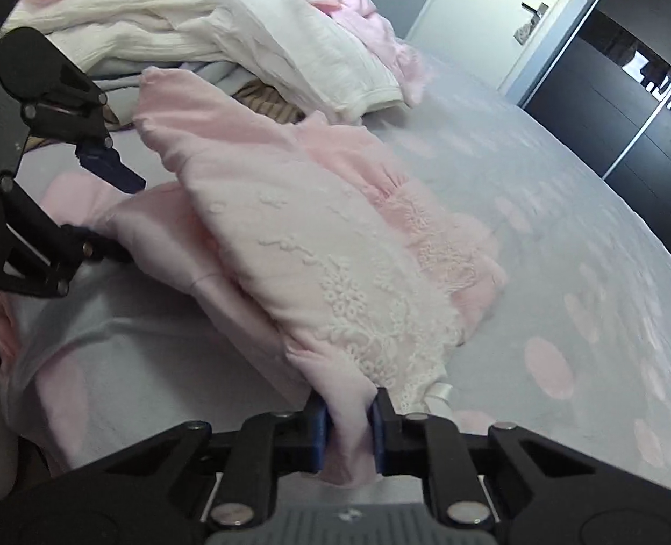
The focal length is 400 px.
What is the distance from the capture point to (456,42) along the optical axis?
93.38 inches

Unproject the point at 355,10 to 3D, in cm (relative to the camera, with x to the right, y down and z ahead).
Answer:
(2.5, -39.9, 51.8)

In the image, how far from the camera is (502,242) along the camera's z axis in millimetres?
477

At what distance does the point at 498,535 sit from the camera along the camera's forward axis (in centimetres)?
4.9

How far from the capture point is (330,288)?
151 millimetres

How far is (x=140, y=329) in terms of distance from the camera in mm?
215

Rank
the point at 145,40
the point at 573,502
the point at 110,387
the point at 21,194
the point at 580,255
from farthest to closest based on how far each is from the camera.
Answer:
the point at 580,255 > the point at 145,40 > the point at 110,387 > the point at 21,194 > the point at 573,502

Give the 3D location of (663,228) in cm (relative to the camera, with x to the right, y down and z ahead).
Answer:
(199.0, -31.6, 184.6)

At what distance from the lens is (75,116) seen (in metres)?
0.175

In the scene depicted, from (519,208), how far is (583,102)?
2107mm

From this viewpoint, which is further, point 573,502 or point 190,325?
point 190,325

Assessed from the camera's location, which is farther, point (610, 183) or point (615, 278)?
point (610, 183)

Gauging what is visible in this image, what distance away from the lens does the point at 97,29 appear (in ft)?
1.046

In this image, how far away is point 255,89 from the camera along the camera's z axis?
16.87 inches

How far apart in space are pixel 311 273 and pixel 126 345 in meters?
0.131

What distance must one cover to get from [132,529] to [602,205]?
4.198 ft

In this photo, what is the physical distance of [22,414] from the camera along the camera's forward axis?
18.3 cm

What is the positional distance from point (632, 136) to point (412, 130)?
2158mm

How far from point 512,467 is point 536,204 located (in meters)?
0.691

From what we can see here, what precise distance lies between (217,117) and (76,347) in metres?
0.149

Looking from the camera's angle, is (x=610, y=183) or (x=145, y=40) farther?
(x=610, y=183)

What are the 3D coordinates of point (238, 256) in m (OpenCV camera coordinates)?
(-0.035, -0.006, 0.144)

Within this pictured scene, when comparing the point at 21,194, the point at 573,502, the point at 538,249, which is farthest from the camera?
the point at 538,249
